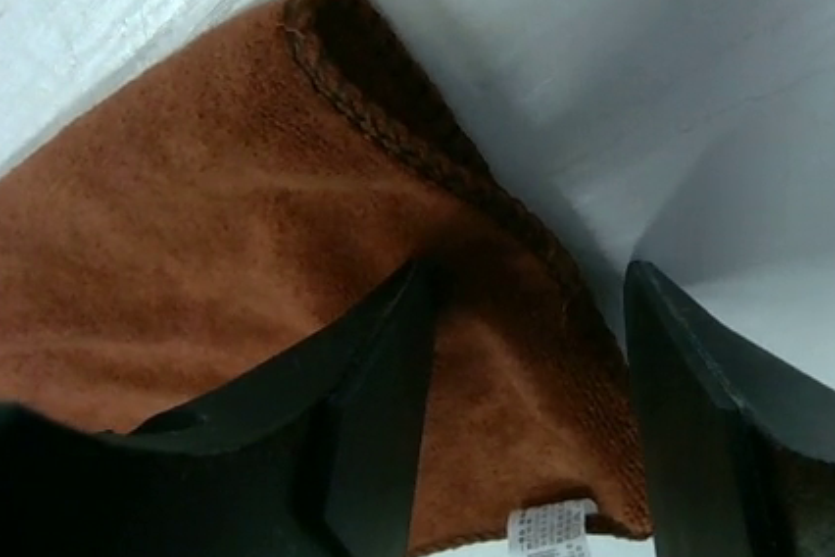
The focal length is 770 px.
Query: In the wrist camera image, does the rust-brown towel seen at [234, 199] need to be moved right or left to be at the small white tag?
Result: right
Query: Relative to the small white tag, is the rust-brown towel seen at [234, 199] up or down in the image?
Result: up
